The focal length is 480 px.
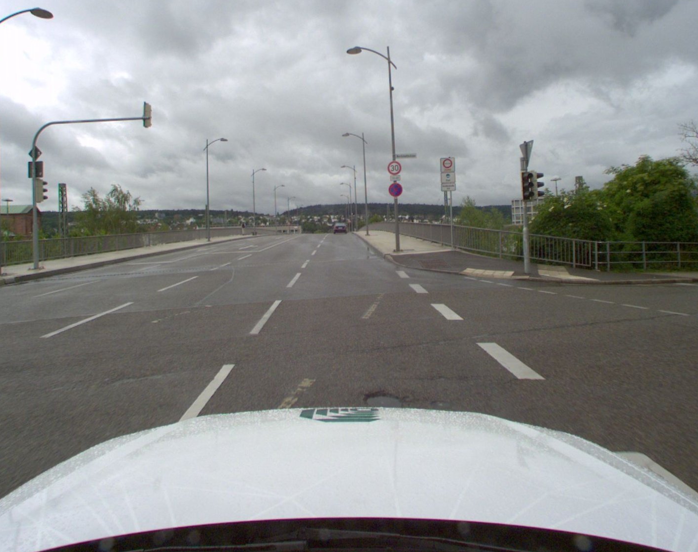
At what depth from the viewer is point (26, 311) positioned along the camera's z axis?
30.4 ft

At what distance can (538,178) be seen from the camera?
557 inches

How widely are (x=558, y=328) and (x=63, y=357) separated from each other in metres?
6.73

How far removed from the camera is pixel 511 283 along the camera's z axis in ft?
43.1

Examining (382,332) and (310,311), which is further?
(310,311)

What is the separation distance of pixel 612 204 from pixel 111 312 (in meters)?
17.4

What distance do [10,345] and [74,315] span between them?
2.24 metres

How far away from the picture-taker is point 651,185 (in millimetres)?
19591

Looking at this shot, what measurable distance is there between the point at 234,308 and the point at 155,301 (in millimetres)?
2189

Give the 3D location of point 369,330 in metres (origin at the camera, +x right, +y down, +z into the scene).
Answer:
(0.27, 0.76, 7.08)

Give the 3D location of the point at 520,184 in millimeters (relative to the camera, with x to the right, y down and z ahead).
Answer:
(5012, -2685, 14149)

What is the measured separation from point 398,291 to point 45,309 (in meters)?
7.30

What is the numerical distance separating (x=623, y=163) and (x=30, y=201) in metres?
23.5

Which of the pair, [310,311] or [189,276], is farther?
[189,276]

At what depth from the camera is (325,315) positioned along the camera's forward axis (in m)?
8.33

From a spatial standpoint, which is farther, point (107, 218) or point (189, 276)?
point (107, 218)

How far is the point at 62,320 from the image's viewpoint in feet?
27.2

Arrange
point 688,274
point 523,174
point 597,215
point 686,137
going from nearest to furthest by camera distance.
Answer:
point 523,174 < point 688,274 < point 597,215 < point 686,137

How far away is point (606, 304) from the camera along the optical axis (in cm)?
951

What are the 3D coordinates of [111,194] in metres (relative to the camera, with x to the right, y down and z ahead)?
(-22.58, -7.58, 44.08)

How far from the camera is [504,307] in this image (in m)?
8.99

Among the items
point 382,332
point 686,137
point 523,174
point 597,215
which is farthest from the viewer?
point 686,137

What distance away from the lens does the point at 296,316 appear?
8248mm
